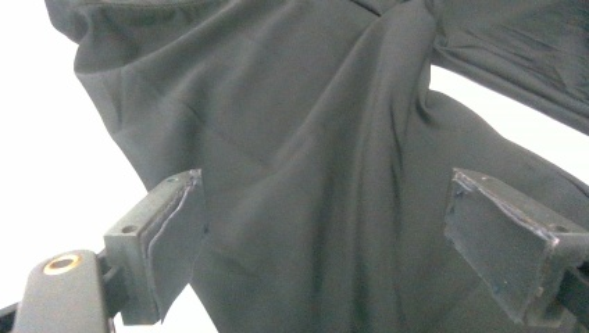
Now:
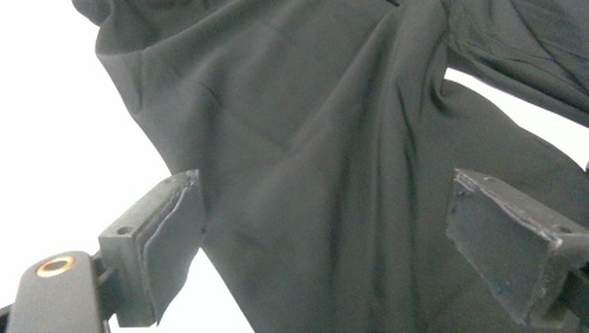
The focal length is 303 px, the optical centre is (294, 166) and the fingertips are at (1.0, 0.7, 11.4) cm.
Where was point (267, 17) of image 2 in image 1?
[250, 31]
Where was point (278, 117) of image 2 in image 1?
[261, 133]
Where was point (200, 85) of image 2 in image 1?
[181, 103]
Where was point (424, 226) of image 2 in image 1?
[409, 239]
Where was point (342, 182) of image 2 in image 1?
[325, 198]
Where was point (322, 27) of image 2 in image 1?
[306, 39]
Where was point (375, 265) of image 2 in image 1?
[359, 283]
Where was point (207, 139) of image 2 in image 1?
[187, 159]
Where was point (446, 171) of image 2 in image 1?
[432, 183]
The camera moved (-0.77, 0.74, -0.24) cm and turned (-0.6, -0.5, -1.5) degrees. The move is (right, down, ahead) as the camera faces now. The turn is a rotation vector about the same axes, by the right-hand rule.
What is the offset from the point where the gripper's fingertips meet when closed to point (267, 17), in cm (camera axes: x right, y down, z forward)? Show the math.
Match in image 1: (250, 31)
Lens distortion: small
With the camera's turn undone = (250, 31) rotated by (0.6, 0.5, 1.5) degrees = (256, 26)
Parallax in x = 256 - 267 = -11 px
Pixels from centre = 256 - 294 = -38 px
Depth = (focal length * move right - pixels from centre * move ahead) / parallax = (303 * (-0.77) - (-38) * (-0.24)) / (-11) = (-233.31 - 9.12) / (-11) = -242.43 / (-11) = 22.0 cm
Right of the camera ~ -2.0 cm
Down from the camera ~ -11.0 cm
Offset = (right, down, depth) - fingertips = (-2.0, -11.0, 22.0) - (1.0, 0.7, 11.4) = (-3.0, -11.7, 10.6) cm
Between the fingers? no
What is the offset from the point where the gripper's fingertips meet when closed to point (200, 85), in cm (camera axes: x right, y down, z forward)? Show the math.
Match in image 1: (181, 103)
Lens distortion: small
With the camera's turn undone = (181, 103) rotated by (0.6, 0.5, 1.5) degrees = (185, 97)
Parallax in x = 185 - 200 = -15 px
Pixels from centre = 185 - 294 = -109 px
Depth = (focal length * move right - pixels from centre * move ahead) / parallax = (303 * (-0.77) - (-109) * (-0.24)) / (-15) = (-233.31 - 26.16) / (-15) = -259.47 / (-15) = 17.3 cm
Right of the camera = (x - centre x) * depth / focal length = (200 - 294) * 17.3 / 303 = -5.4 cm
Down from the camera = (y - centre y) * depth / focal length = (85 - 166) * 17.3 / 303 = -4.6 cm
Offset = (right, down, depth) - fingertips = (-5.4, -4.6, 17.3) - (1.0, 0.7, 11.4) = (-6.4, -5.3, 5.9) cm
Between the fingers? no
